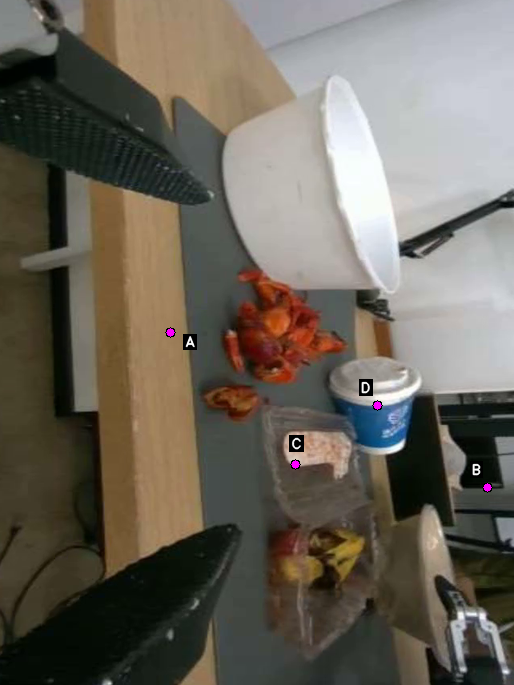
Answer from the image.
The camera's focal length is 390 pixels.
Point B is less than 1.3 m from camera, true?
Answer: No
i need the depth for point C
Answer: 0.384 m
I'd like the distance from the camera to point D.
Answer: 0.489 m
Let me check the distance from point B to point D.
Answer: 1.959 m
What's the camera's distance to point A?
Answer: 0.282 m
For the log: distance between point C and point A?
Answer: 0.177 m
